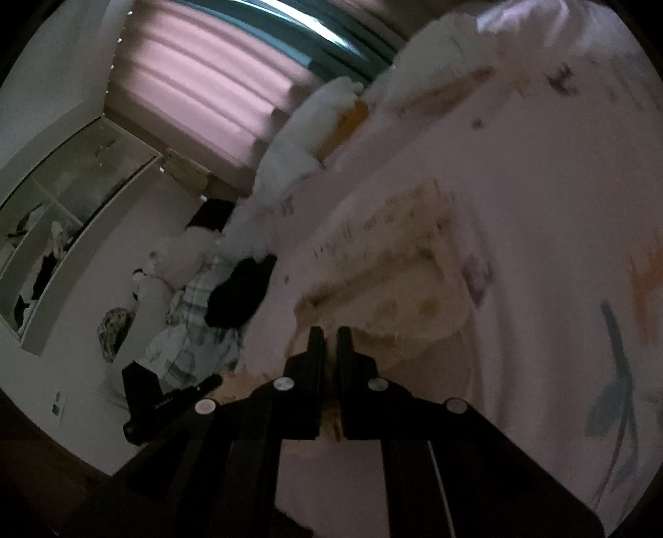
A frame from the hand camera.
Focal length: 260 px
Let me know the depth of the spot at (259,89). -> Maybe 119.4 centimeters.
Looking at this photo, what's the depth of the spot at (250,133)? -> Looks like 145.2 centimeters.
Out of the spot at (323,68) and the spot at (522,274), which one is the farther away? -> The spot at (323,68) is the farther one.
Quick one: depth of the spot at (525,292)? -> Roughly 16.2 centimeters.
What is the depth value of the spot at (367,152)? -> It's about 58.2 centimeters away.
Is the spot at (446,204) less than 50 centimeters away from where the picture was taken? -> yes
